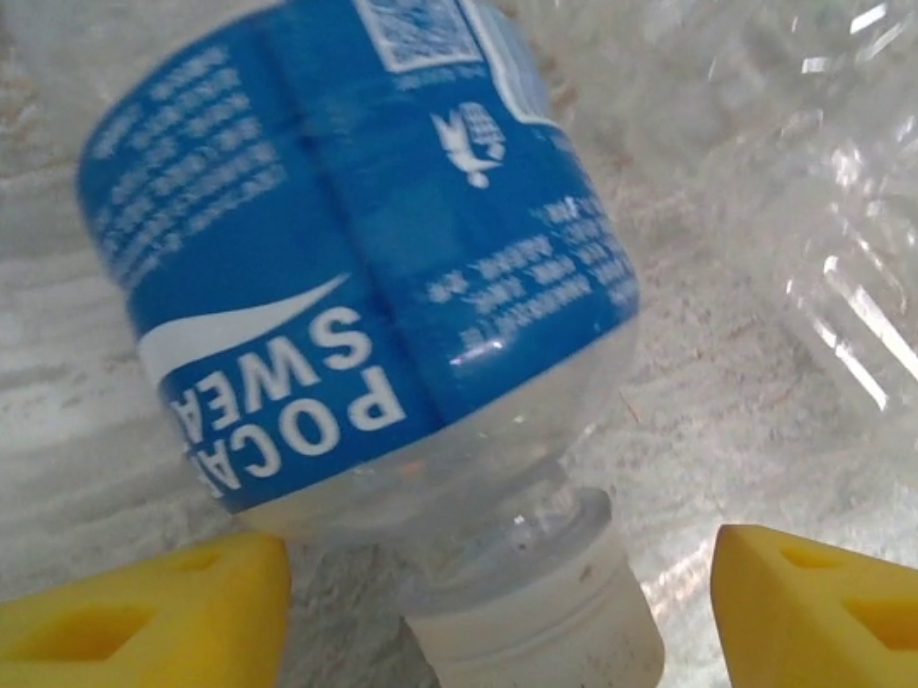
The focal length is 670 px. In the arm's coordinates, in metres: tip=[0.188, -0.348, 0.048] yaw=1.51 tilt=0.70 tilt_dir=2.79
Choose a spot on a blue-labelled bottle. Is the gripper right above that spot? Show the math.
Blue-labelled bottle: pixel (349, 229)
Spot straight below the gripper: (498, 565)
Error right in the image: about -0.021 m
Error up in the image: about 0.037 m
Image right, in the arm's axes = (cos(yaw), sin(yaw)) = (cos(1.51), sin(1.51)) = (0.061, 0.998)
Image up, in the arm's axes = (-sin(yaw), cos(yaw)) = (-0.998, 0.061)
Move = error right * image right + error up * image up = -0.021 * (0.061, 0.998) + 0.037 * (-0.998, 0.061) = (-0.038, -0.019) m
New position = tip + move = (0.188, -0.348) + (-0.038, -0.019) = (0.150, -0.367) m
Distance to move = sqrt((-0.038)^2 + (-0.019)^2) = 0.042 m
Lined up (within 0.02 m)? 0.042 >= 0.02, so no
